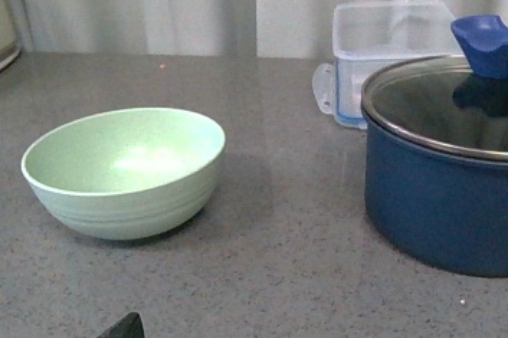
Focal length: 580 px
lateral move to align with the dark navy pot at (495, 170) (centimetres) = right: 8
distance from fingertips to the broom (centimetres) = Not in this picture.
